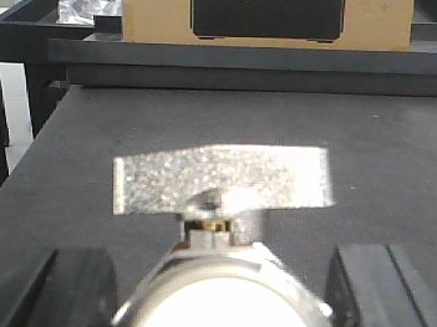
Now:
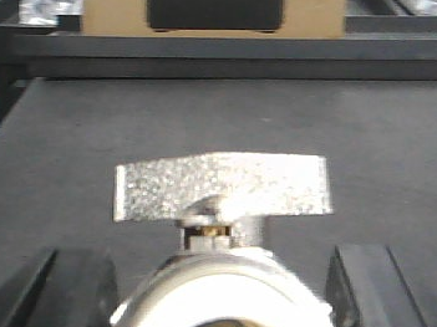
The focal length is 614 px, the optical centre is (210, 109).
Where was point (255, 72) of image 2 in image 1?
[309, 85]
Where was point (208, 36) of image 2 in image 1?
[259, 44]
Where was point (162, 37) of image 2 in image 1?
[207, 45]
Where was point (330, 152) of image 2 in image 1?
[394, 180]
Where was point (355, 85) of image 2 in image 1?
[420, 101]
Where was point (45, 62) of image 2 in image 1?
[83, 69]
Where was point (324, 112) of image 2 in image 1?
[387, 133]
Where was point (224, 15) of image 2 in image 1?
[277, 22]
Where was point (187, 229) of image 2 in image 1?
moved
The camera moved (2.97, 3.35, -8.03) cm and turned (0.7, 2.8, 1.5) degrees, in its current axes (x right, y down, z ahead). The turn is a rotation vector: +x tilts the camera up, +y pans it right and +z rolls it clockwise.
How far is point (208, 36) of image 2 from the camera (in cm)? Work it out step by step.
In image 1: (259, 44)
Lens distortion: small
Corrected for the turn = (259, 44) rotated by (-0.7, -2.8, -1.5) degrees = (227, 51)
Shift in x = 227 − 208 = 19 px
Pixels from centre = 227 − 210 = 17 px
Depth = (focal length × move right − pixels from centre × move ahead) ÷ shift = (614 × 2.97 − 17 × (-8.03)) ÷ 19 = (1823.58 − (-136.51)) ÷ 19 = 1960.09 ÷ 19 = 103.2 cm
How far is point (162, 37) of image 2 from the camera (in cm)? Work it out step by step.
In image 1: (207, 45)
Lens distortion: small
Corrected for the turn = (207, 45) rotated by (-0.7, -2.8, -1.5) degrees = (175, 53)
Shift in y = 53 − 37 = 16 px
Pixels from centre = 53 − 109 = -56 px
Depth = (focal length × move down − pixels from centre × move ahead) ÷ shift = (614 × 3.35 − (-56) × (-8.03)) ÷ 16 = (2056.9 − 449.68) ÷ 16 = 1607.22 ÷ 16 = 100.5 cm
